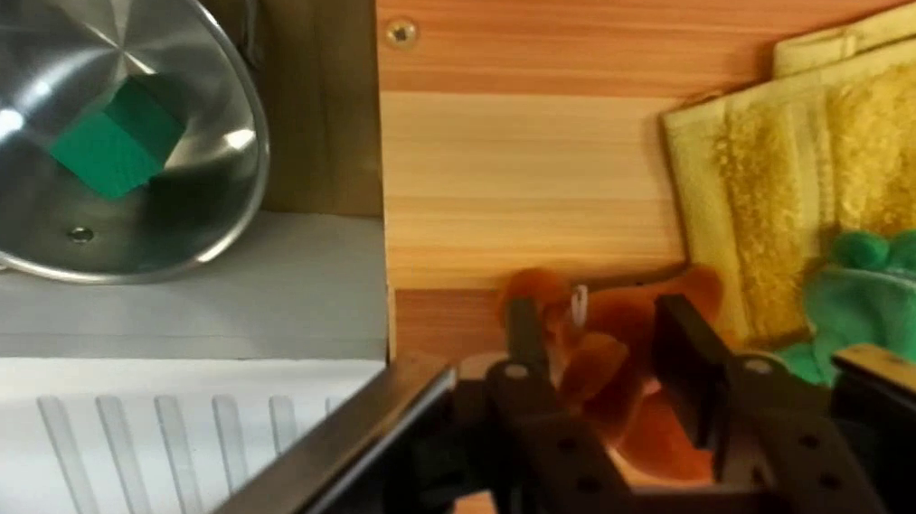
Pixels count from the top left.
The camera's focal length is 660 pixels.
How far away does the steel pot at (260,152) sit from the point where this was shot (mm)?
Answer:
approx. 216 millimetres
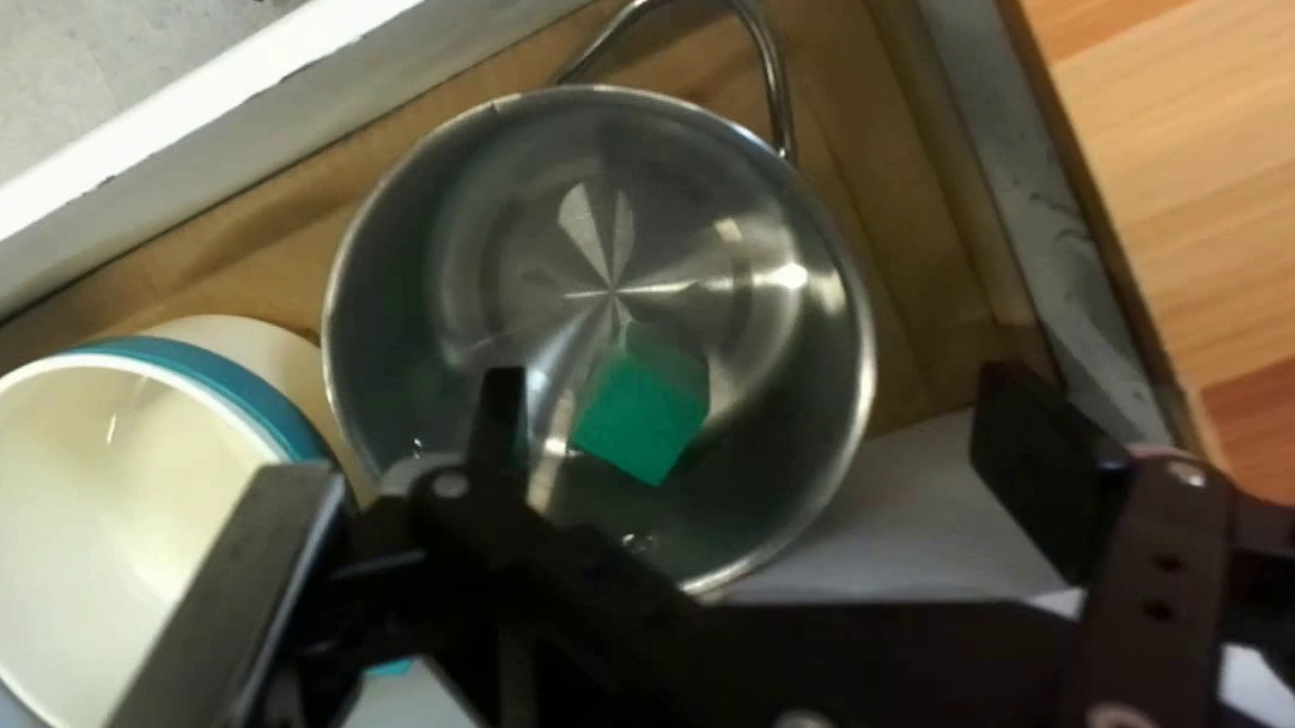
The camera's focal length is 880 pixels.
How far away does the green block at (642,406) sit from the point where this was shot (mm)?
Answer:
approx. 235 millimetres
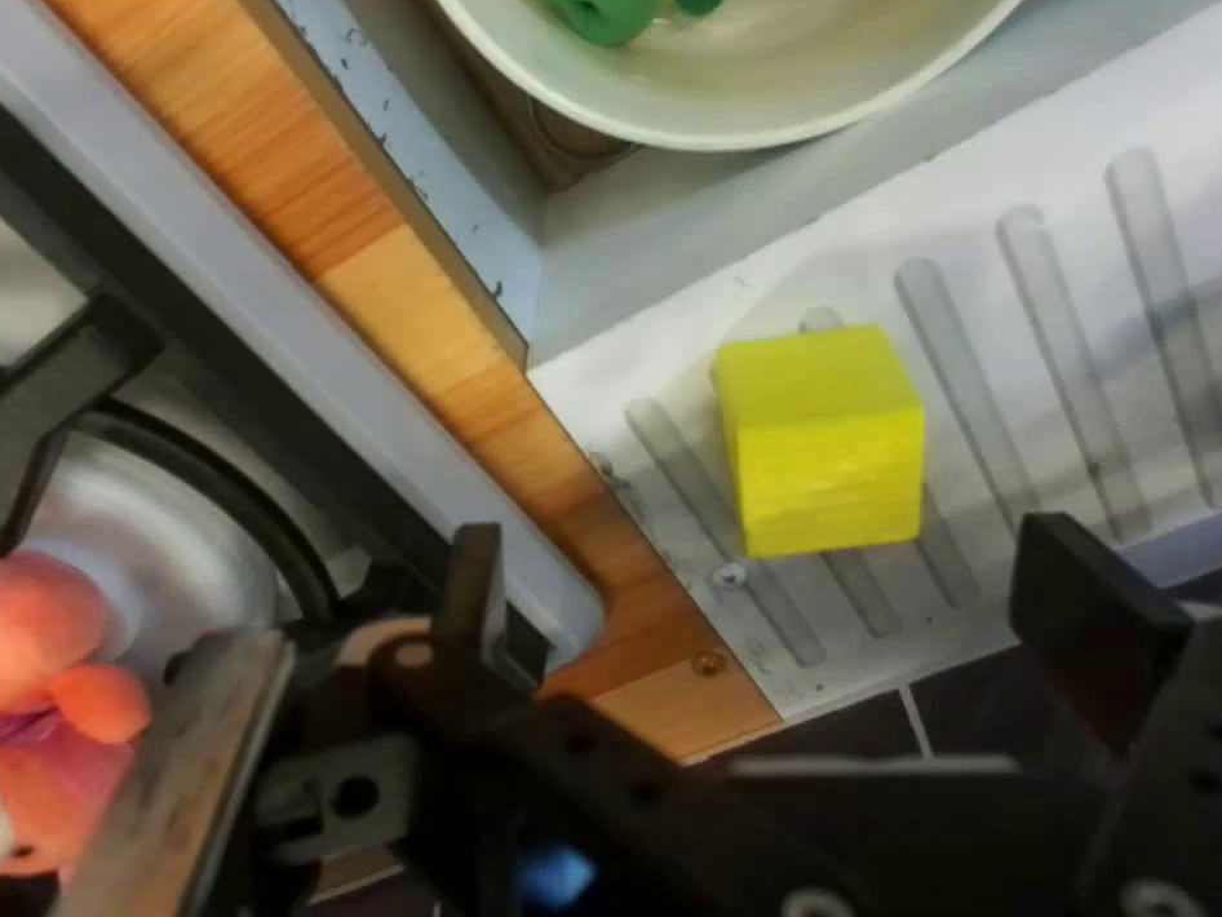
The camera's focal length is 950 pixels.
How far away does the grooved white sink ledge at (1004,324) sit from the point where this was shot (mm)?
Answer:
approx. 170 millimetres
